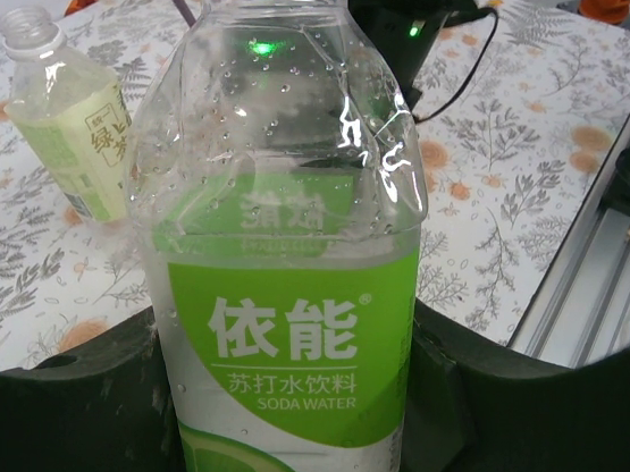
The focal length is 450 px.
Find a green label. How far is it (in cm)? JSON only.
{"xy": [307, 346], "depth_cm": 7.7}
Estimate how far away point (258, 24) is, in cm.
7.9
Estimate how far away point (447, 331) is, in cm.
9.0
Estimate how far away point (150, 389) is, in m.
0.079
